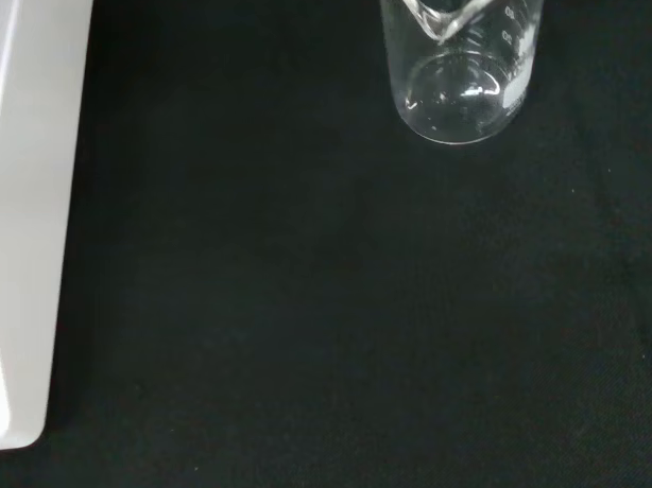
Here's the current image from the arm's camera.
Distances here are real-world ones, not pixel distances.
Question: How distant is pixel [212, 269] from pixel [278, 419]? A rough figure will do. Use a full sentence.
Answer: From pixel [278, 419] to pixel [212, 269] it is 0.06 meters.

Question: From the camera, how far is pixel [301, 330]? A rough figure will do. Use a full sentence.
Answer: Pixel [301, 330] has a depth from the camera of 0.22 meters.

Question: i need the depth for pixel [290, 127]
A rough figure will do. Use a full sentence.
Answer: The estimated depth of pixel [290, 127] from the camera is 0.26 meters.

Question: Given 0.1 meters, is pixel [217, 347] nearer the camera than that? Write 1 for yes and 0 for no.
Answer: 0

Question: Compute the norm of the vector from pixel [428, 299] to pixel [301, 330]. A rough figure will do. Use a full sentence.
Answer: The straight-line distance between pixel [428, 299] and pixel [301, 330] is 0.04 meters.

